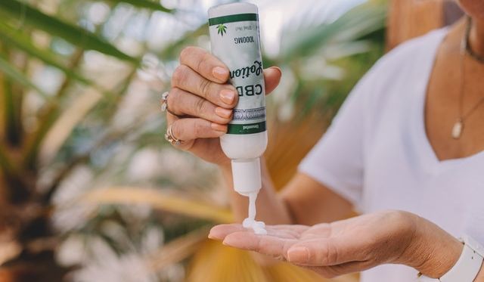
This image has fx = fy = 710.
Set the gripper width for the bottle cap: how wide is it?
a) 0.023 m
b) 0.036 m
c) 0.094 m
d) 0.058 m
a
